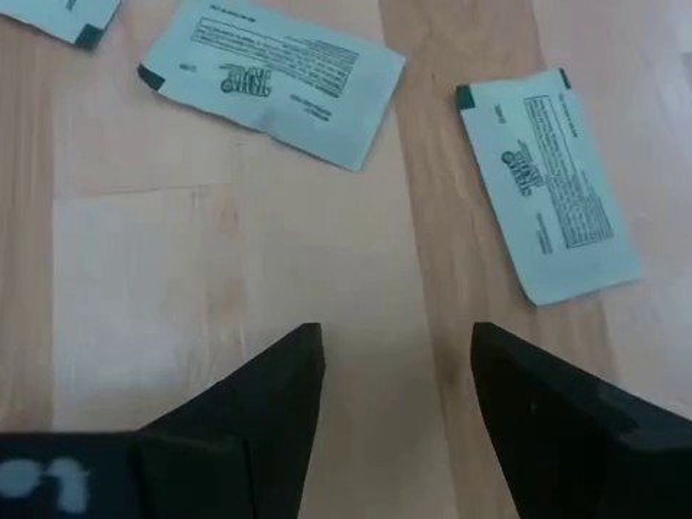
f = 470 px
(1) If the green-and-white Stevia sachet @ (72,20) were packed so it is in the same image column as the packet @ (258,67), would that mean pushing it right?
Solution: Yes.
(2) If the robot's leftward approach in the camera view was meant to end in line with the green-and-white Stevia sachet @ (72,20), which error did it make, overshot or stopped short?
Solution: Stopped short.
